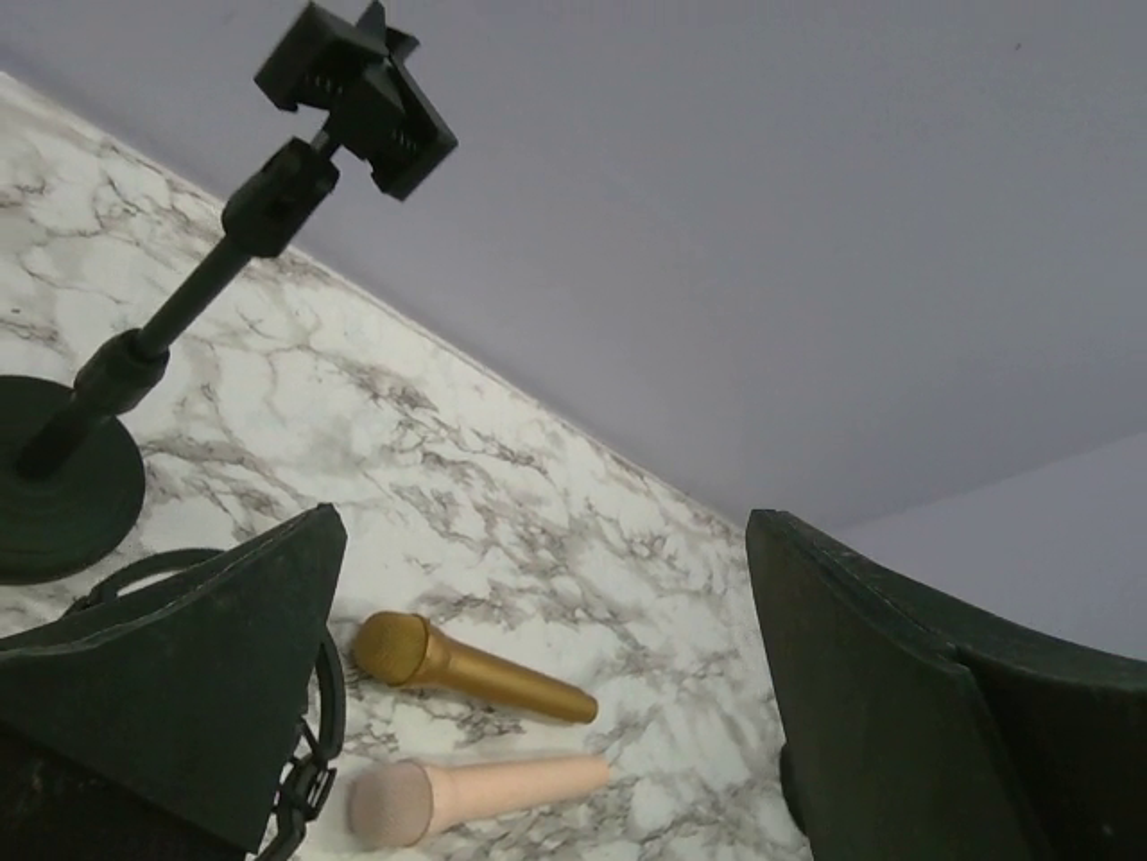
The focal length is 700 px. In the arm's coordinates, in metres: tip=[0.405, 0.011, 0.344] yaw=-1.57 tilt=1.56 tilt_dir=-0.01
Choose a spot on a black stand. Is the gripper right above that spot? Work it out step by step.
Black stand: at (65, 438)
Going straight down, the gripper lands at: (9, 777)
Gap right in the image ≈ -0.057 m (measured parallel to the ground, though from here the point appears right of the landing spot)
Gap up in the image ≈ 0.122 m
Image right, in the arm's axes = (cos(yaw), sin(yaw)) = (cos(-1.57), sin(-1.57)) = (0.001, -1.000)
Image up, in the arm's axes = (-sin(yaw), cos(yaw)) = (1.000, 0.001)
Move = gap right × image right + gap up × image up = -0.057 × (0.001, -1.000) + 0.122 × (1.000, 0.001) = (0.122, 0.057) m
New position = tip + move = (0.405, 0.011) + (0.122, 0.057) = (0.527, 0.068) m
Length of the move = √(0.122² + 0.057²) = 0.135 m
Lined up (within 0.02 m)? 0.135 ≥ 0.02, so no
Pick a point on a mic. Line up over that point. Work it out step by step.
Mic: at (404, 802)
Going straight down, the gripper lands at: (9, 777)
Gap right in the image ≈ 0.183 m
Gap up in the image ≈ 0.014 m (measured parallel to the ground, though from here the point appears below the landing spot)
Image right, in the arm's axes = (cos(yaw), sin(yaw)) = (cos(-1.57), sin(-1.57)) = (0.001, -1.000)
Image up, in the arm's axes = (-sin(yaw), cos(yaw)) = (1.000, 0.001)
Move = gap right × image right + gap up × image up = 0.183 × (0.001, -1.000) + 0.014 × (1.000, 0.001) = (0.014, -0.183) m
New position = tip + move = (0.405, 0.011) + (0.014, -0.183) = (0.419, -0.172) m
Length of the move = √(0.014² + (-0.183)²) = 0.184 m
Already lined up (within 0.02 m)? 0.184 ≥ 0.02, so no
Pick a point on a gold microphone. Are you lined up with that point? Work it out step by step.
Gold microphone: at (400, 646)
Going straight down, the gripper lands at: (9, 777)
Gap right in the image ≈ 0.161 m
Gap up in the image ≈ 0.101 m
Image right, in the arm's axes = (cos(yaw), sin(yaw)) = (cos(-1.57), sin(-1.57)) = (0.001, -1.000)
Image up, in the arm's axes = (-sin(yaw), cos(yaw)) = (1.000, 0.001)
Move = gap right × image right + gap up × image up = 0.161 × (0.001, -1.000) + 0.101 × (1.000, 0.001) = (0.101, -0.161) m
New position = tip + move = (0.405, 0.011) + (0.101, -0.161) = (0.506, -0.150) m
Length of the move = √(0.101² + (-0.161)²) = 0.190 m
Lined up (within 0.02 m)? 0.190 ≥ 0.02, so no
